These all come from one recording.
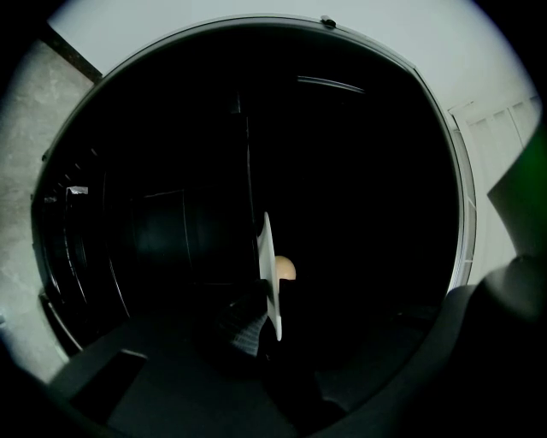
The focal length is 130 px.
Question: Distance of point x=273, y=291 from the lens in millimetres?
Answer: 92 millimeters.

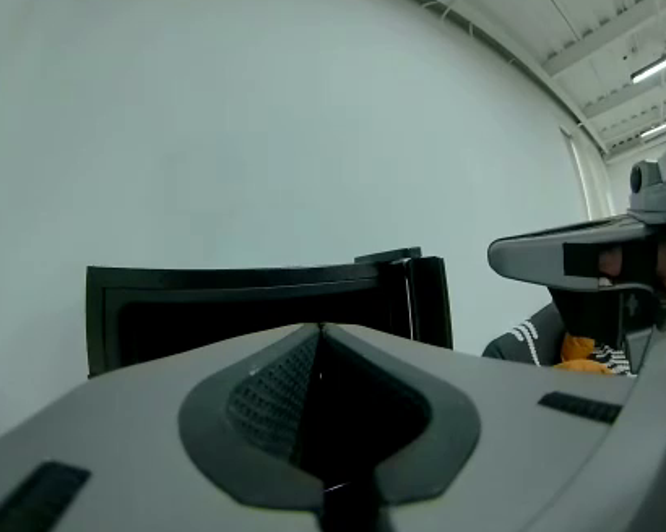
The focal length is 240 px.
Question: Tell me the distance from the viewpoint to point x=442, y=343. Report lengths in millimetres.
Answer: 305 millimeters.

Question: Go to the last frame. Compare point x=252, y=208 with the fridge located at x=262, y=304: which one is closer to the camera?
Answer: The fridge located at x=262, y=304.

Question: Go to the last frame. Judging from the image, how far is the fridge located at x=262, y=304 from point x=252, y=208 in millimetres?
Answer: 466 millimeters.

